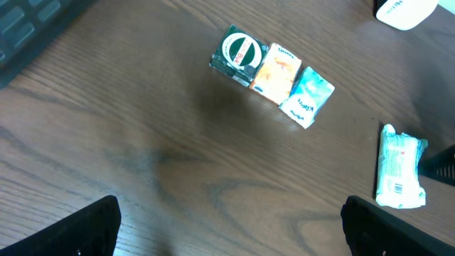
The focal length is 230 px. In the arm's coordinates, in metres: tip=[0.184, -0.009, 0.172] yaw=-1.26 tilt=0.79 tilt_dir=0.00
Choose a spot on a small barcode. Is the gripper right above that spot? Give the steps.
Small barcode: pixel (399, 187)
Going straight down, the gripper lands at: (180, 200)
Error right in the image ≈ 0.320 m
Error up in the image ≈ 0.019 m
Image right, in the arm's axes = (cos(yaw), sin(yaw)) = (cos(-1.26), sin(-1.26)) = (0.306, -0.952)
Image up, in the arm's axes = (-sin(yaw), cos(yaw)) = (0.952, 0.306)
Move = error right * image right + error up * image up = 0.320 * (0.306, -0.952) + 0.019 * (0.952, 0.306) = (0.116, -0.299) m
Goal = tip + move = (0.184, -0.009) + (0.116, -0.299) = (0.300, -0.308) m
Length of the move = sqrt(0.116^2 + (-0.299)^2) = 0.321 m
Lined up (within 0.02 m)? 0.321 >= 0.02, so no
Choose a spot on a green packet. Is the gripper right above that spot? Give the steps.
Green packet: pixel (237, 57)
Going straight down, the gripper lands at: (180, 200)
Error right in the image ≈ 0.060 m
Error up in the image ≈ 0.181 m
Image right, in the arm's axes = (cos(yaw), sin(yaw)) = (cos(-1.26), sin(-1.26)) = (0.306, -0.952)
Image up, in the arm's axes = (-sin(yaw), cos(yaw)) = (0.952, 0.306)
Move = error right * image right + error up * image up = 0.060 * (0.306, -0.952) + 0.181 * (0.952, 0.306) = (0.191, -0.002) m
Goal = tip + move = (0.184, -0.009) + (0.191, -0.002) = (0.375, -0.011) m
Length of the move = sqrt(0.191^2 + (-0.002)^2) = 0.191 m
Lined up (within 0.02 m)? 0.191 >= 0.02, so no
